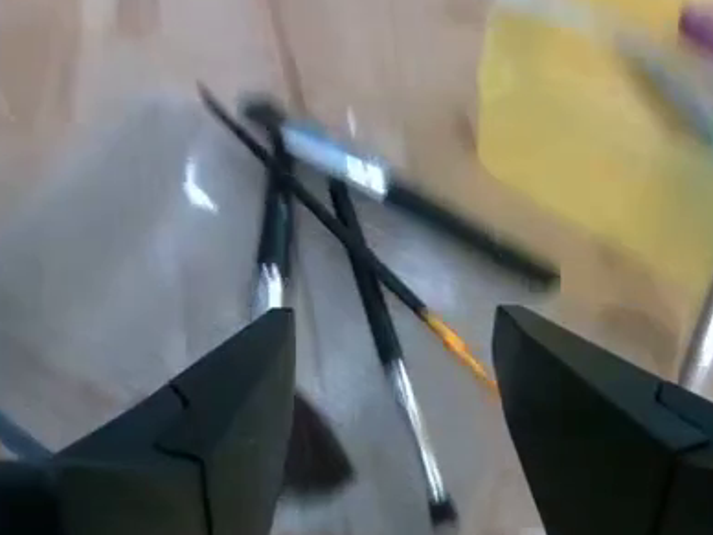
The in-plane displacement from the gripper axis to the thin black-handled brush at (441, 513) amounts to 1.7 cm to the right and 9.2 cm down.
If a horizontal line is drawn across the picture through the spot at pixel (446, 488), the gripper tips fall above it.
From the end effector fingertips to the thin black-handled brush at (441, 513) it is 10.6 cm.
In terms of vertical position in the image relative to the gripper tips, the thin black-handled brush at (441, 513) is further down.
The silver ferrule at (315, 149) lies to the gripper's left.
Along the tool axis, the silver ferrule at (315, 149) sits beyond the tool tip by 15.9 cm.
